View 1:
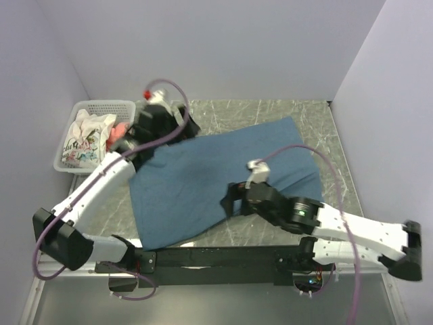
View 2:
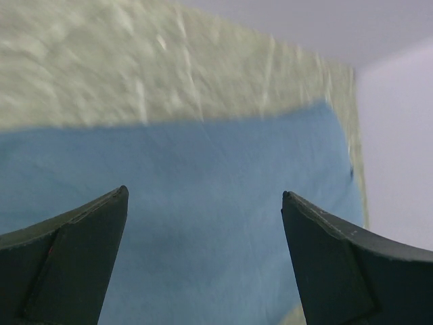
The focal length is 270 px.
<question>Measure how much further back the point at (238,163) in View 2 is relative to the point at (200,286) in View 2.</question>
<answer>0.068 m</answer>
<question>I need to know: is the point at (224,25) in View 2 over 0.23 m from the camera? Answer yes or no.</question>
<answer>Yes</answer>
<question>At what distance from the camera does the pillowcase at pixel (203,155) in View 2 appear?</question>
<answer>0.480 m</answer>
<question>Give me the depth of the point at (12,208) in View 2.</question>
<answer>0.324 m</answer>
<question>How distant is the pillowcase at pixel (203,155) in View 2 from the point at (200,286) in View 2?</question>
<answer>0.224 m</answer>
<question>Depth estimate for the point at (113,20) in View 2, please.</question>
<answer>0.430 m</answer>
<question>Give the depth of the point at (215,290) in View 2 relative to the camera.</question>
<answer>0.453 m</answer>
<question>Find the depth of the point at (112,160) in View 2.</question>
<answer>0.400 m</answer>
